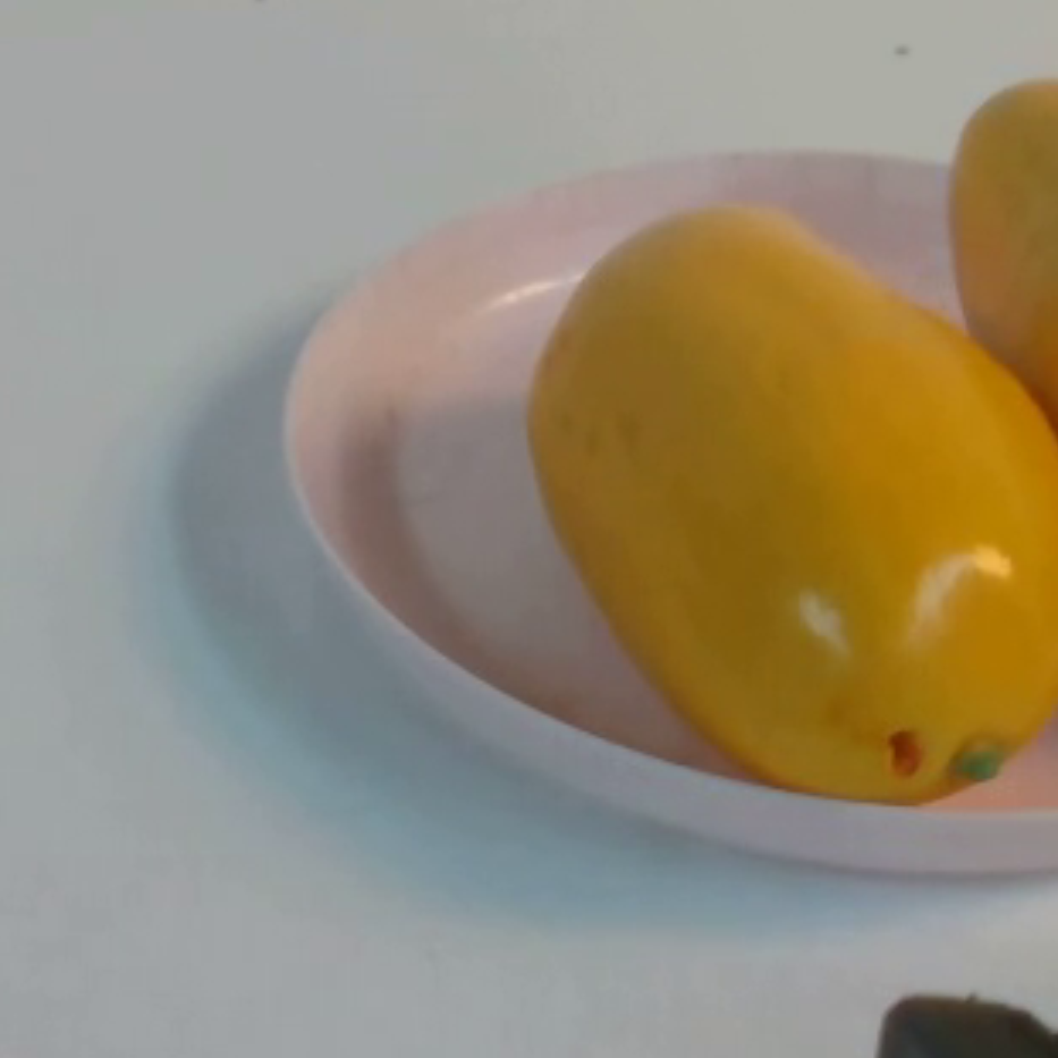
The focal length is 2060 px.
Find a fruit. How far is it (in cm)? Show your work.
Position in the image: (818, 511)
Endpoints: (647, 668), (972, 344)
Apparent size = √((972 - 647)² + (668 - 344)²) = 459 px
True size ≈ 6.2 cm
Depth = focal length × true size / apparent size = 2060 × 6.2 / 459 = 27.8 cm
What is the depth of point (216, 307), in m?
0.40
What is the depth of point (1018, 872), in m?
0.29
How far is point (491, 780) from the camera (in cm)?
30.3
